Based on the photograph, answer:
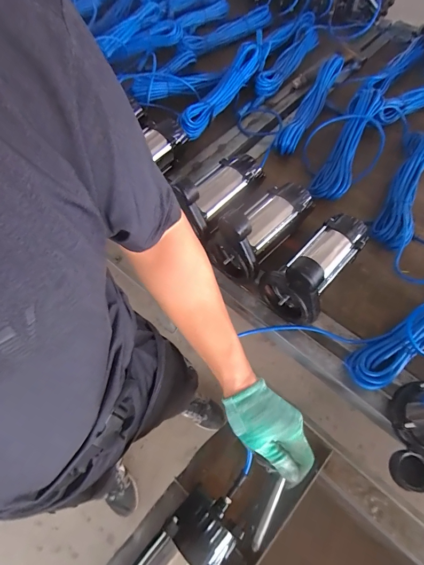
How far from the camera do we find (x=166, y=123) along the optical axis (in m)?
0.769

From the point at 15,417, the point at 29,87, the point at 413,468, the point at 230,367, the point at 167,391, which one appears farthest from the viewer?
the point at 167,391

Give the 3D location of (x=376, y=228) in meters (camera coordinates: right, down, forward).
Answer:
(0.354, -0.117, 0.693)

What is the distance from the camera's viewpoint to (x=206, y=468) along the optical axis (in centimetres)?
51.3

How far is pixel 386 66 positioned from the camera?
0.923 metres

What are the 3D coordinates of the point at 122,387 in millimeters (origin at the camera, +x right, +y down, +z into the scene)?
(-110, 129, 395)

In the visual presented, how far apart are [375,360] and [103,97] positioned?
1.865 ft

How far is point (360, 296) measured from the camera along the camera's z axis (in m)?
0.665

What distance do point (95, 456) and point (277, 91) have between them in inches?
40.86

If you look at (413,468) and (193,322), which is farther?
(413,468)

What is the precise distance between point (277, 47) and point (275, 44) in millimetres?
15

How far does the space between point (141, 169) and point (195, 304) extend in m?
0.179

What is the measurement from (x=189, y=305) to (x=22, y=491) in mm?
261

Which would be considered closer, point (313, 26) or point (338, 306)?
point (338, 306)

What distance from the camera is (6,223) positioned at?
0.198m

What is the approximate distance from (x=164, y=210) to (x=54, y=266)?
0.584 feet

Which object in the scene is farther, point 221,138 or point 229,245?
point 221,138

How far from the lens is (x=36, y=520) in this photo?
3.845 feet

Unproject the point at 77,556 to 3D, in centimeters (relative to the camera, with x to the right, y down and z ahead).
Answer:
(-45.4, 92.7, 109.0)

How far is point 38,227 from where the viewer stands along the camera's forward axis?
21.6 centimetres

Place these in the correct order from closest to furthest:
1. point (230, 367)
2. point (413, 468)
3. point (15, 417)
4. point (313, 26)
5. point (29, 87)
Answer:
point (29, 87) → point (15, 417) → point (230, 367) → point (413, 468) → point (313, 26)

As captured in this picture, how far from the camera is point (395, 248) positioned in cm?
67.2

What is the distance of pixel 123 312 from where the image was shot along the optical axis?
40.9cm
